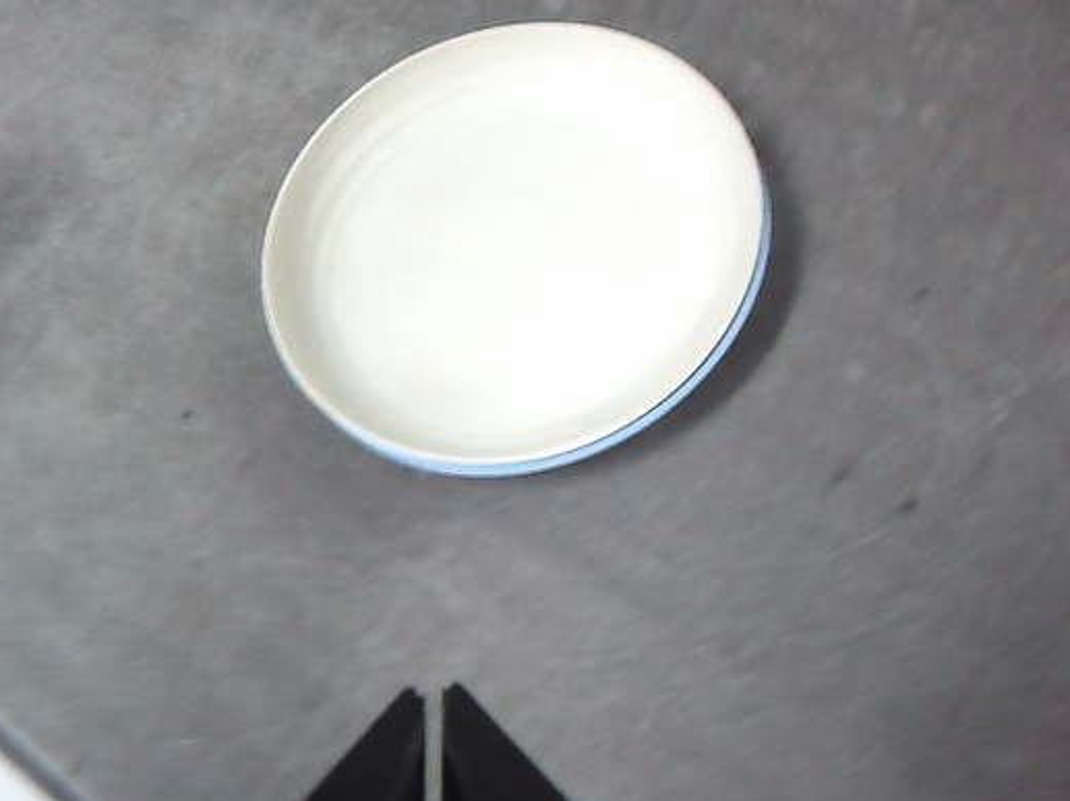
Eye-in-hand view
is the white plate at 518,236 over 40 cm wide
No.

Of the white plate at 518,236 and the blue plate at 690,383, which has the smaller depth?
The blue plate.

